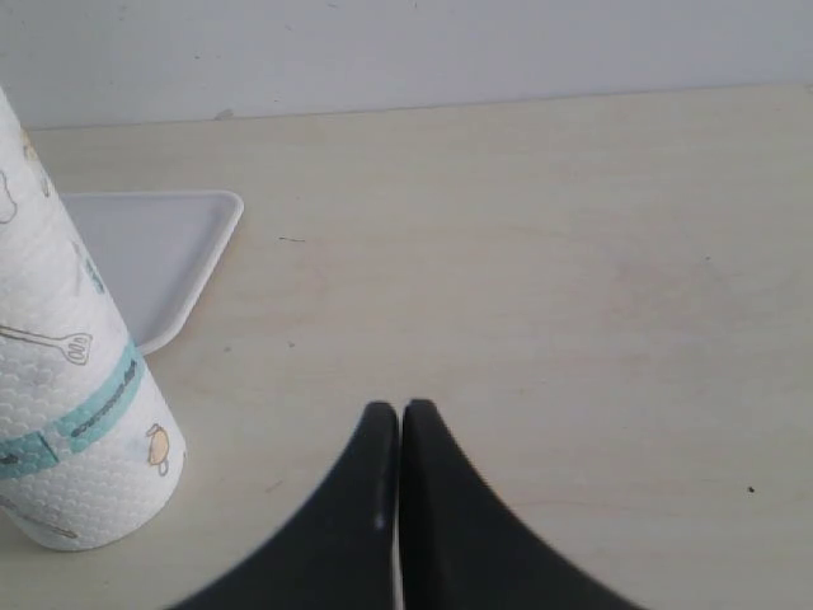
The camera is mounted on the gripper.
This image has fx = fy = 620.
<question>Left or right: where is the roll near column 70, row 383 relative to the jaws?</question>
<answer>left</answer>
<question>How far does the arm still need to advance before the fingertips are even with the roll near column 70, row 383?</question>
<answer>111mm</answer>
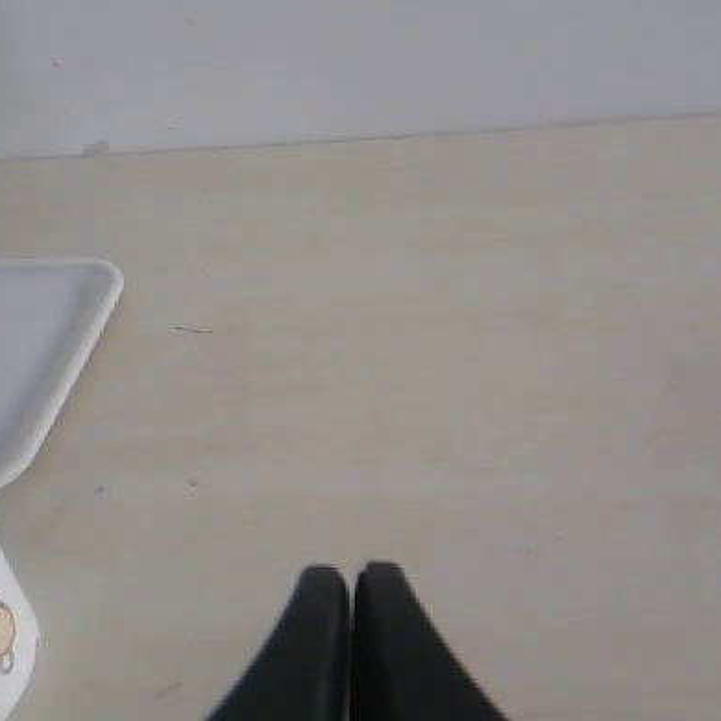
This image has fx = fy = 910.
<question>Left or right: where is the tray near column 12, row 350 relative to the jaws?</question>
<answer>left</answer>
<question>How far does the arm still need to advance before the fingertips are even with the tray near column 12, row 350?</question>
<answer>341mm</answer>
